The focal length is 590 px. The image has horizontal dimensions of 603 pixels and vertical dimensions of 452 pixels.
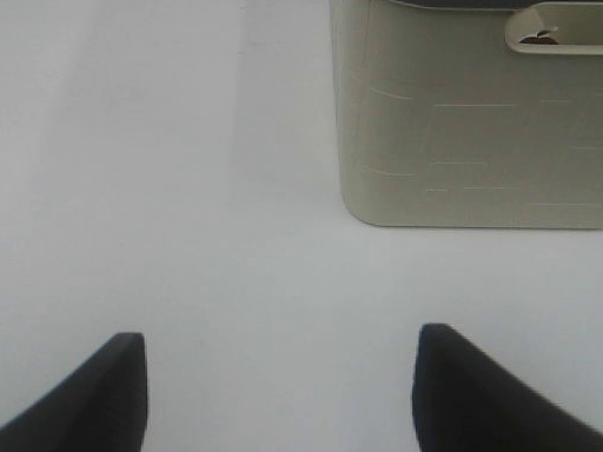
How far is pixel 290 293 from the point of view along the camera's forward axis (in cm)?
41.1

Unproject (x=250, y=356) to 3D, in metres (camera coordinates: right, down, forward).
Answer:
(-0.033, 0.084, 0.380)

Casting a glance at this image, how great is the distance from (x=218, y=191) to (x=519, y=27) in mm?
254

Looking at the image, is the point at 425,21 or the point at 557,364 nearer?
the point at 425,21

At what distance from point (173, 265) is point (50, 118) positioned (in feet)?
0.66

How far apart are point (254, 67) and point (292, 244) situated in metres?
0.22

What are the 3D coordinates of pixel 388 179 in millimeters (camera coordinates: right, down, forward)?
(58, -31, 398)

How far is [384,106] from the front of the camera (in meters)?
0.34

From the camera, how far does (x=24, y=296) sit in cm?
40.1

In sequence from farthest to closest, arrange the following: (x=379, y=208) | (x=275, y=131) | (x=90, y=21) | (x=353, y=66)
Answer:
(x=90, y=21) > (x=275, y=131) > (x=379, y=208) > (x=353, y=66)

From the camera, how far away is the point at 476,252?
0.44 meters

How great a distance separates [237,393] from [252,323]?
0.163ft

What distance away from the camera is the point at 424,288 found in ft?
1.37

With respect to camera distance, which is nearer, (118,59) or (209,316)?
(209,316)

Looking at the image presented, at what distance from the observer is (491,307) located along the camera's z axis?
0.41 m

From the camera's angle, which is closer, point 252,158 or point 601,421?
point 601,421

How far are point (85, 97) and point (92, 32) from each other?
0.338 ft

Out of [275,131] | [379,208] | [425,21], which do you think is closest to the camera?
[425,21]

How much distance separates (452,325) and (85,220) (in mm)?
278

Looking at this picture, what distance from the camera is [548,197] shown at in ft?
1.35

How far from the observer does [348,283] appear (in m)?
0.42

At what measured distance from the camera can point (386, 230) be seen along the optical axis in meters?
0.45

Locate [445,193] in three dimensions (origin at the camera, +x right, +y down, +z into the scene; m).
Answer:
(0.099, -0.022, 0.409)
